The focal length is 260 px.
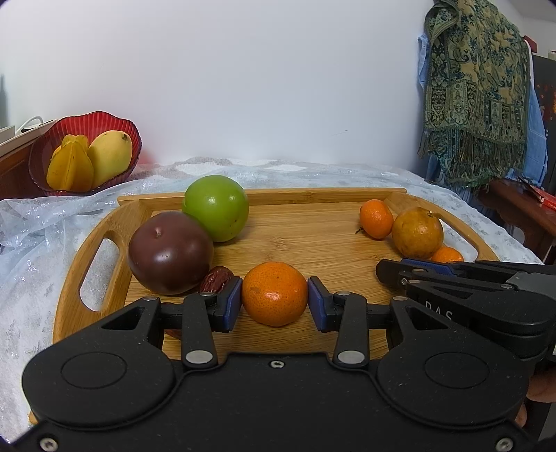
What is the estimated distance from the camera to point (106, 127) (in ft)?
1.304

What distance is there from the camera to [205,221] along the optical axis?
0.668ft

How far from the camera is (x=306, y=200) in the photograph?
313 millimetres

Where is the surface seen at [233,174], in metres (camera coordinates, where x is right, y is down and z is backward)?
(-0.074, -0.075, -0.432)

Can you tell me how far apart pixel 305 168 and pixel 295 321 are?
396 millimetres

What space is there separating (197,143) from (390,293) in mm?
496

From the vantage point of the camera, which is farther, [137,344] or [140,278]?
[140,278]

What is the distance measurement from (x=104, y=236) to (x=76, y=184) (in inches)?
7.62

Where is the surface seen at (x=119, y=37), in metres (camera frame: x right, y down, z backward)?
(-0.333, -0.383, -0.368)

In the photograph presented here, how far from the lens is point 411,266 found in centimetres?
16.6

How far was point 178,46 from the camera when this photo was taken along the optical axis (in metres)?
0.421

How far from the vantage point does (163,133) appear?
1.666 ft

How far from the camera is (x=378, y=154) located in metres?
0.662

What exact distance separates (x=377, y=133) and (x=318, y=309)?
0.633 metres

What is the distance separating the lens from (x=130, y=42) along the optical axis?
1.258 feet

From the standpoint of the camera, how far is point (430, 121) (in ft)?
1.887

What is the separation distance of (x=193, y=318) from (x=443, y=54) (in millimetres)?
808

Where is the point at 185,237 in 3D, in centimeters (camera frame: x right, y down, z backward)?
(-6.2, 1.3, -16.8)

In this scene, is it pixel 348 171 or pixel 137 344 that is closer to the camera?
pixel 137 344

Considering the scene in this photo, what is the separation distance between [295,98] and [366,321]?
0.553m

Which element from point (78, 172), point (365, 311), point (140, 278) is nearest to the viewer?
point (365, 311)

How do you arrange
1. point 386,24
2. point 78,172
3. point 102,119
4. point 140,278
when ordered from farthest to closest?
1. point 386,24
2. point 102,119
3. point 78,172
4. point 140,278

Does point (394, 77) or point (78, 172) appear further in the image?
point (394, 77)
